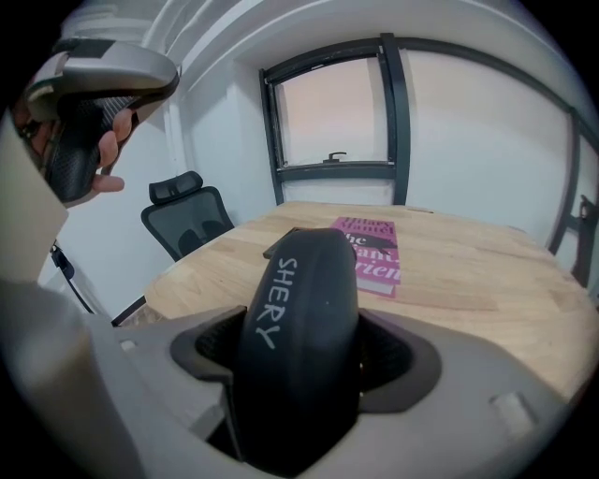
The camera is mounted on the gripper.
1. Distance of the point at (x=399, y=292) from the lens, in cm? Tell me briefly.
The range from the camera to the point at (x=399, y=292) is 18.9 cm.
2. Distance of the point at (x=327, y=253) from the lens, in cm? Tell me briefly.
The range from the camera to the point at (x=327, y=253) is 10.2 cm.
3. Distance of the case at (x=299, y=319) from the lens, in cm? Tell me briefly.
The range from the camera to the case at (x=299, y=319) is 7.0 cm.
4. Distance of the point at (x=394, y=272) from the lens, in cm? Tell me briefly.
The range from the camera to the point at (x=394, y=272) is 18.8 cm.
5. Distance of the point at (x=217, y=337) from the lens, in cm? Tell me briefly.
The range from the camera to the point at (x=217, y=337) is 6.8 cm.
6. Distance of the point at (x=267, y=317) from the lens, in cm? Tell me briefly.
The range from the camera to the point at (x=267, y=317) is 7.3 cm.
